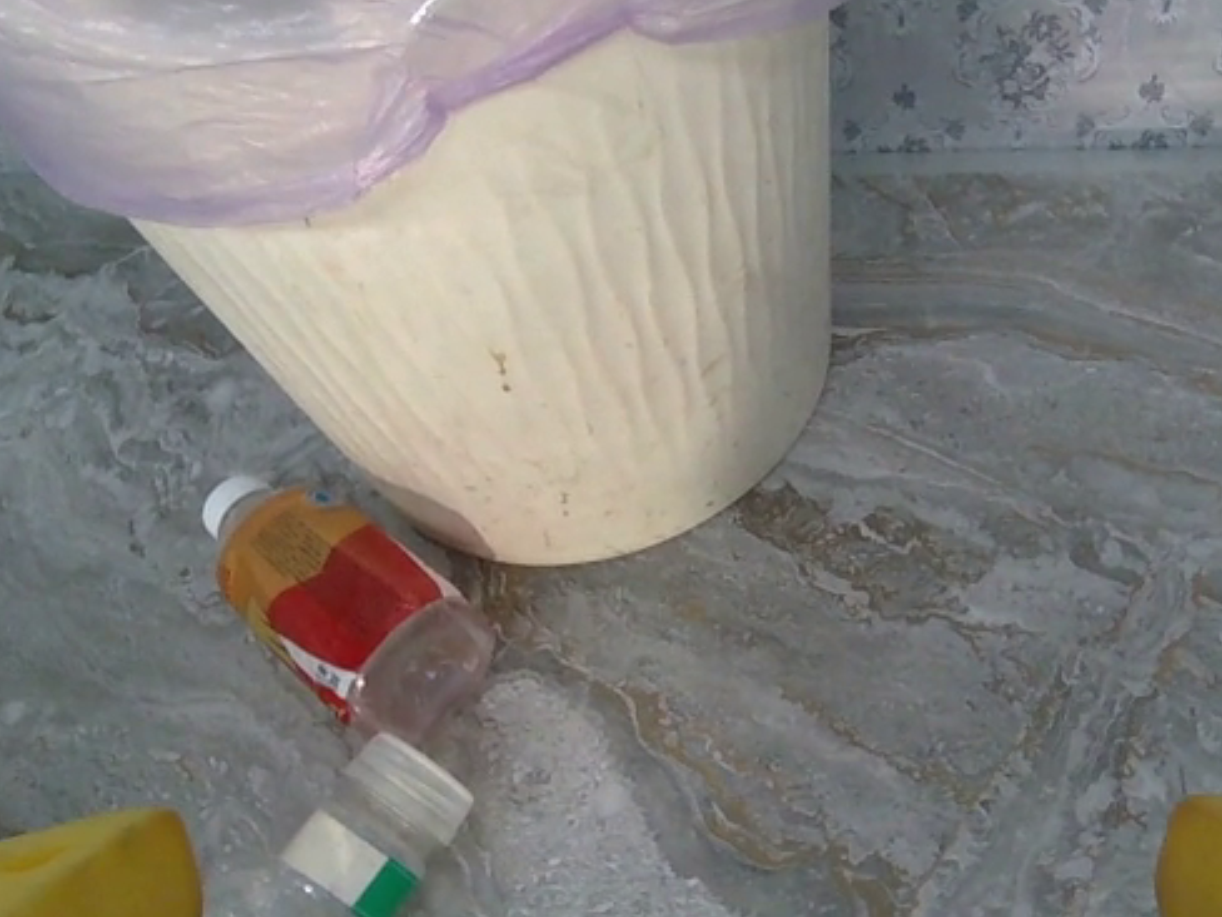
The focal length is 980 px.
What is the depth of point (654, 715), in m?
0.345
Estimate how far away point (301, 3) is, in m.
0.159
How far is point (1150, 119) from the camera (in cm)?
47.2
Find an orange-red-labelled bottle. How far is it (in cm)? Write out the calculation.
Location: (334, 595)
Opposite edges: (282, 657), (394, 542)
Span in pixels = sqrt((394 - 282)^2 + (657 - 542)^2) = 161 px
True span ≈ 5.3 cm
Distance from the camera = focal length * true span / span in pixels = 980 * 5.3 / 161 = 32.3 cm
